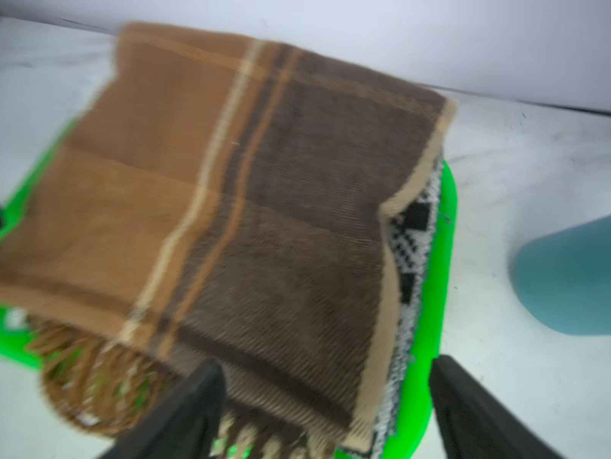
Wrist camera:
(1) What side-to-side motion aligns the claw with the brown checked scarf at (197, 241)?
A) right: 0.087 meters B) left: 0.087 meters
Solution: B)
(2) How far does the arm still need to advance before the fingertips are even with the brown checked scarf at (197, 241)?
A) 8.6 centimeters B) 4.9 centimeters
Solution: A)
